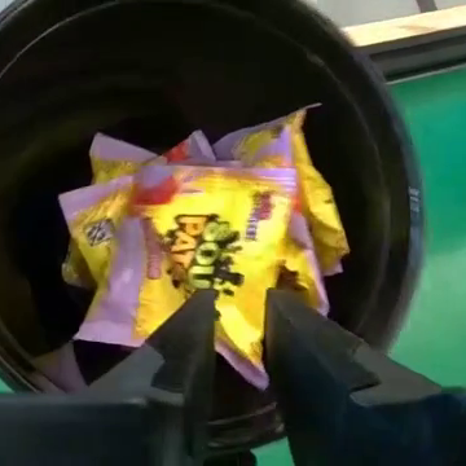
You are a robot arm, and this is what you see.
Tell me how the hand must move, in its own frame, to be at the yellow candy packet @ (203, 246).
Left by 1.1 centimeters, then up by 0.3 centimeters, then forward by 3.7 centimeters.
